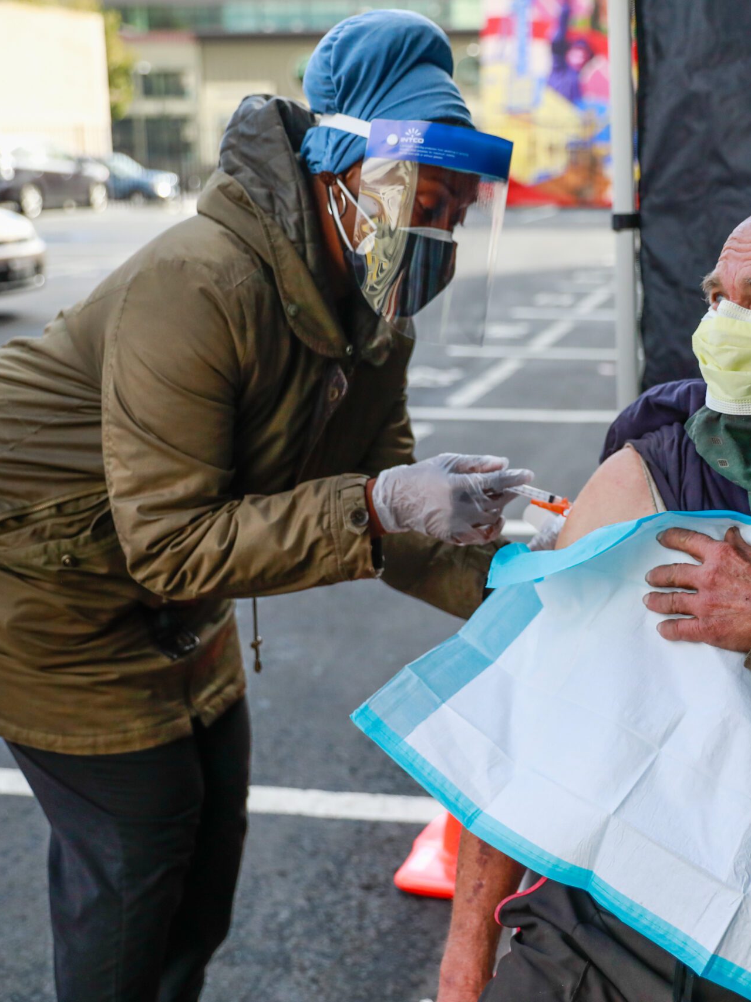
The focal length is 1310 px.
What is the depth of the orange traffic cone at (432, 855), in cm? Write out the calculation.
Endpoints: (445, 810), (434, 897)
Actual size ≈ 22.4 cm
Apparent size = √((445 − 434)² + (897 − 810)²) = 88 px
Distance = focal length × actual size ÷ apparent size = 1310 × 22.4 ÷ 88 = 333.5 cm
